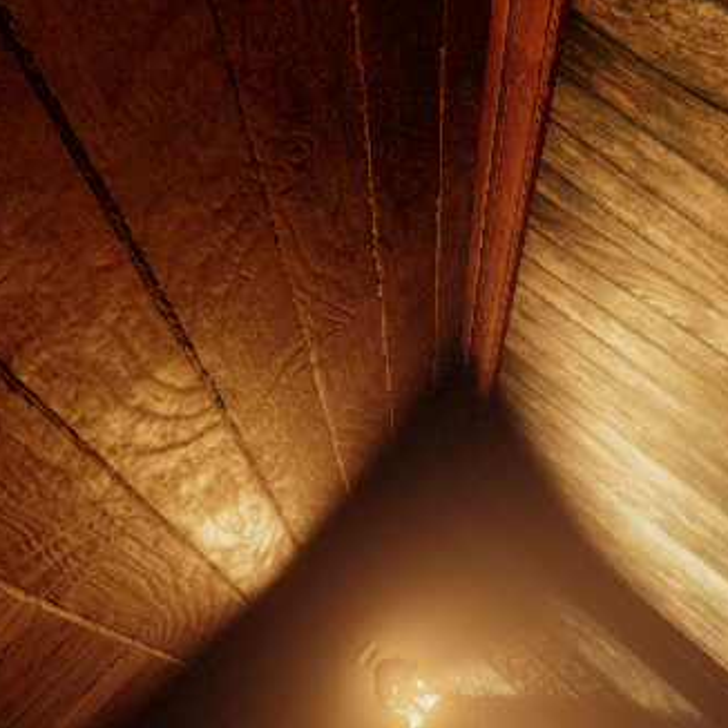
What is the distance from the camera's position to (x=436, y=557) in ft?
15.9

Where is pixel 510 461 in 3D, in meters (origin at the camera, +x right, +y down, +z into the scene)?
(0.94, 0.58, 4.61)

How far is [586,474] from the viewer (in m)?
3.90

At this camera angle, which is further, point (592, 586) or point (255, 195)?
point (592, 586)

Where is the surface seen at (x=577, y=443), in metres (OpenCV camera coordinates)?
(1.11, 0.39, 3.70)

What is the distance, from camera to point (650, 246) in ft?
7.28

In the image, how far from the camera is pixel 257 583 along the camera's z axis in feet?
11.6

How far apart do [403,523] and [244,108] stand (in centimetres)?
380

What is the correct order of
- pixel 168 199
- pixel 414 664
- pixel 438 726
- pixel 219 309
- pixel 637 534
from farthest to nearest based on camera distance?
pixel 414 664
pixel 438 726
pixel 637 534
pixel 219 309
pixel 168 199

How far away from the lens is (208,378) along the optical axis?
2046 mm

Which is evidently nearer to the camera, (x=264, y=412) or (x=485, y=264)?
(x=264, y=412)

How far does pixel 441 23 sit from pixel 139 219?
0.91m

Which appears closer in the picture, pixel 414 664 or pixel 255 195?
pixel 255 195

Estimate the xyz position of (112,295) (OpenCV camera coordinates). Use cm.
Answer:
(-51, -15, 155)

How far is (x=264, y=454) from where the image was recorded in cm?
266

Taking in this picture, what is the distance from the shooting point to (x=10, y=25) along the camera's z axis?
39.6 inches

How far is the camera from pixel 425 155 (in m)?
2.12

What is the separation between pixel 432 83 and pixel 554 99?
0.43 metres

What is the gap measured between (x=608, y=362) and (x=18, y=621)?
7.06 feet

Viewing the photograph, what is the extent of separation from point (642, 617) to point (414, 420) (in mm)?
2030

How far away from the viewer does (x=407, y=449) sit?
4140mm

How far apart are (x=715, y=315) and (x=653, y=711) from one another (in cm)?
304

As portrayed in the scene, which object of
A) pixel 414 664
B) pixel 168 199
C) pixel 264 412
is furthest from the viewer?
pixel 414 664
